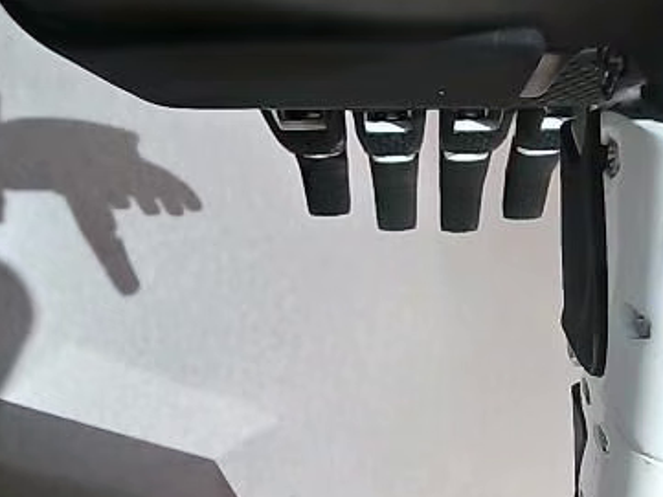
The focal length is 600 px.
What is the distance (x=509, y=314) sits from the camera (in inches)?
38.81

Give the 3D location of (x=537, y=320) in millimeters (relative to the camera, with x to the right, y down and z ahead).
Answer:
(369, 129, 1028)

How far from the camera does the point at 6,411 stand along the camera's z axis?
57.0 cm

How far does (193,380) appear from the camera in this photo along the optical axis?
687 millimetres

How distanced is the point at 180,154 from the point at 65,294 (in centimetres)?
17.9

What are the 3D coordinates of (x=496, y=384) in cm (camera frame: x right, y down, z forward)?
(27.7, 23.0, 97.1)

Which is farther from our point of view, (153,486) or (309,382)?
(309,382)

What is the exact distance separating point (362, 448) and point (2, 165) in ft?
1.745

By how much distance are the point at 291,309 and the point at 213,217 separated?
0.480ft

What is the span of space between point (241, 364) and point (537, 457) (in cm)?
62.5

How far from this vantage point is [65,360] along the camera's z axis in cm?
61.8

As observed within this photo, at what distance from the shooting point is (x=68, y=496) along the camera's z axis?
46.9 cm

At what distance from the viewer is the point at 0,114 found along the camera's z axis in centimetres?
58.7

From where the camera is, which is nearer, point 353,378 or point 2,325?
point 2,325

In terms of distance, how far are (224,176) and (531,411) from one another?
0.685 m

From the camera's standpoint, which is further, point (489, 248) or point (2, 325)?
point (489, 248)

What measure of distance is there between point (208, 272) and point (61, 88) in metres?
0.223

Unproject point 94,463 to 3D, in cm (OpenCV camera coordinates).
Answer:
(-19.8, 18.3, 54.5)

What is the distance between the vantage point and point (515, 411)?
1.000 metres

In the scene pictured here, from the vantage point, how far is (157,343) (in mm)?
664

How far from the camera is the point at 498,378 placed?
3.195 feet
